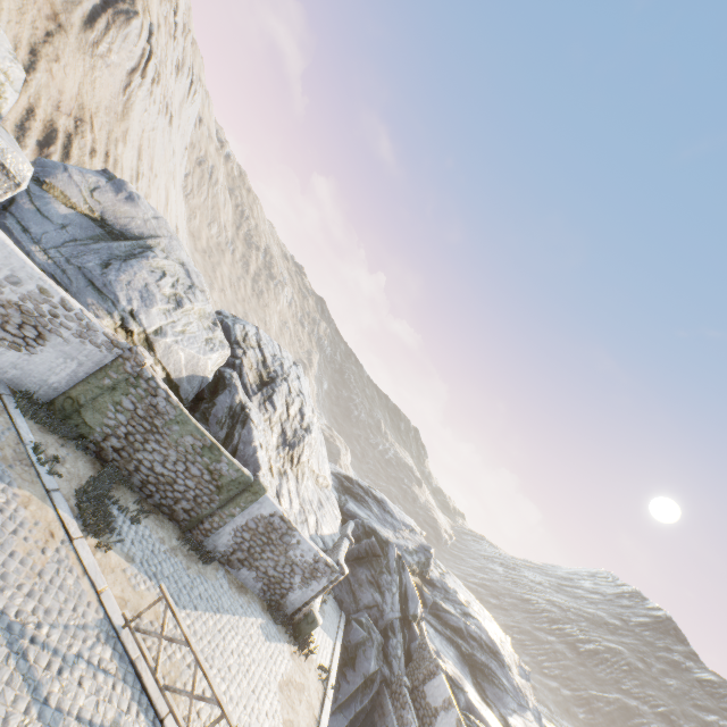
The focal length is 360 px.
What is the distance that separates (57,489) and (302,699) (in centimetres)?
1119

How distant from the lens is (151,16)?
33000 millimetres

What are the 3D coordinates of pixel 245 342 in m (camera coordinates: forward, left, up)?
(21.89, 7.08, 1.27)

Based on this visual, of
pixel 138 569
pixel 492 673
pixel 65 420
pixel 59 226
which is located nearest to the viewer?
pixel 138 569

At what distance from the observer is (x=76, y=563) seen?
871cm

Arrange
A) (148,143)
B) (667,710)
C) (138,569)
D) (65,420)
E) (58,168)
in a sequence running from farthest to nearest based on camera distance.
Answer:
(667,710) → (148,143) → (58,168) → (65,420) → (138,569)

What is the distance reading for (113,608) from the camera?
8727 mm

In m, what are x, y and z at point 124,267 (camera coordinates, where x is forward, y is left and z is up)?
(12.96, 8.53, 3.42)

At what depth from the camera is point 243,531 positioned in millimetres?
14125

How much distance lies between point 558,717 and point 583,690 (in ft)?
47.0

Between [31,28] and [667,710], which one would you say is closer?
[31,28]

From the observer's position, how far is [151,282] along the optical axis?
1384 centimetres

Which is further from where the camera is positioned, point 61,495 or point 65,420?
point 65,420

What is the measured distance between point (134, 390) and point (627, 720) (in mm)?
113358

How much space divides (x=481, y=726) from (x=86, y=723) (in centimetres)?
2533

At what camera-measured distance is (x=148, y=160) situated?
3469 cm

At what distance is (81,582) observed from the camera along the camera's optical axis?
851cm

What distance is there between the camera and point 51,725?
6.29 m

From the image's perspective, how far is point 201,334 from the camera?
15812mm

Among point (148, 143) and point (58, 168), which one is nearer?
point (58, 168)

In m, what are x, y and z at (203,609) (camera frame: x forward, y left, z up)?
(11.61, 5.10, -7.85)

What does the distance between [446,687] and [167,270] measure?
25.7 meters

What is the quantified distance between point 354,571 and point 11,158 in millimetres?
26246
